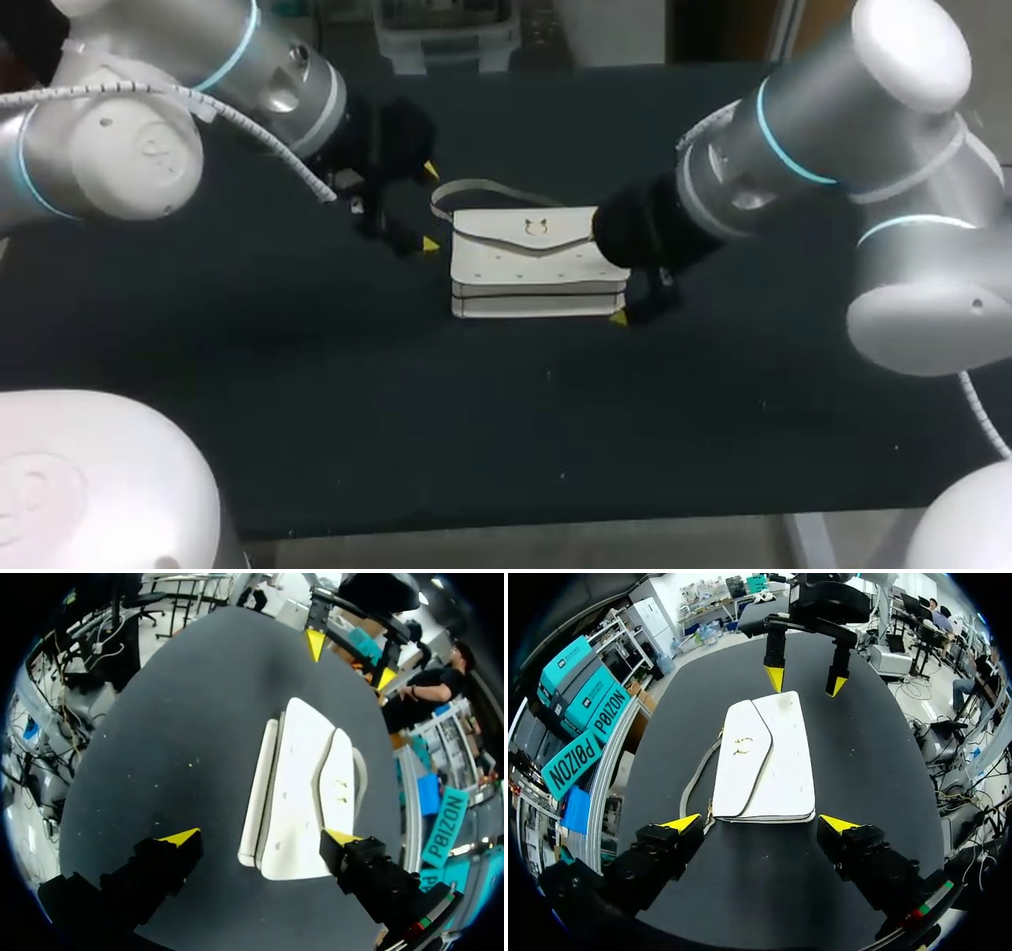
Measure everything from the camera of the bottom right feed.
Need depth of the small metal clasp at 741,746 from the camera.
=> 23.9cm
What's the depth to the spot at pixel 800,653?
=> 42.3cm
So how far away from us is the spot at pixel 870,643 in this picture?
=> 126.4cm
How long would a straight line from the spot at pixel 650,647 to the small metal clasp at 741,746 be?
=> 425.2cm
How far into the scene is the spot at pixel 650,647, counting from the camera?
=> 255.7cm
